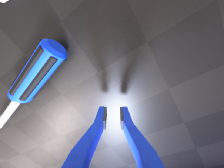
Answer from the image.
distance from camera to the screwdriver at pixel column 34, row 76 = 86 millimetres
the point at column 50, row 96 observed depth = 123 millimetres
the point at column 46, row 147 camera distance = 172 millimetres
the point at column 120, row 146 distance from lens = 154 millimetres
farther object (the point at column 179, row 110 | the point at column 149, row 3) = the point at column 179, row 110
which farther the point at column 193, row 53 or the point at column 174, row 114 = the point at column 174, row 114
distance between the point at column 174, row 114 and the point at column 149, row 3 = 122 millimetres
d(the point at column 120, row 146, the point at column 193, row 53) = 156 millimetres
